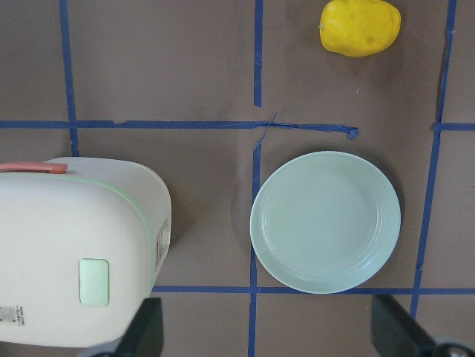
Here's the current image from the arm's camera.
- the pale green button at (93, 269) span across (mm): 25
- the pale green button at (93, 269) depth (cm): 29.7
